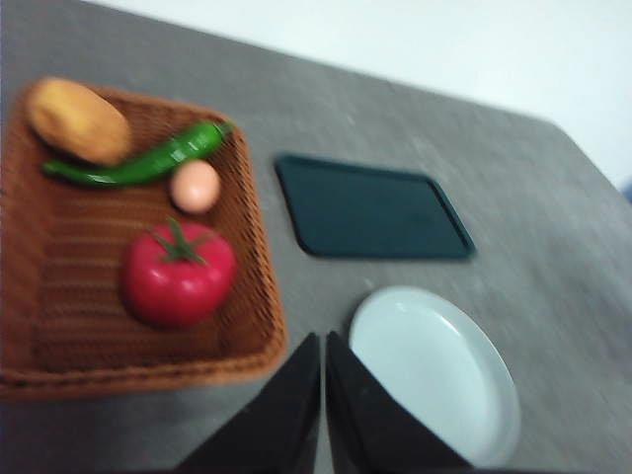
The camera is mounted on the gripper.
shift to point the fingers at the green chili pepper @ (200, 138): Left: 12.1 centimeters and up: 0.8 centimeters.
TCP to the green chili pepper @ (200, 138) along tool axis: 34.1 centimeters.
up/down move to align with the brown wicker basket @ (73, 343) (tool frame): Down: 11.1 centimeters.
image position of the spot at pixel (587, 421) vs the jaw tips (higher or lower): Lower.
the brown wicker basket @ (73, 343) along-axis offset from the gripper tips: 16.8 centimeters.
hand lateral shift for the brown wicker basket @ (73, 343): Left: 17.8 centimeters.
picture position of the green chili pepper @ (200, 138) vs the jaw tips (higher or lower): Higher.
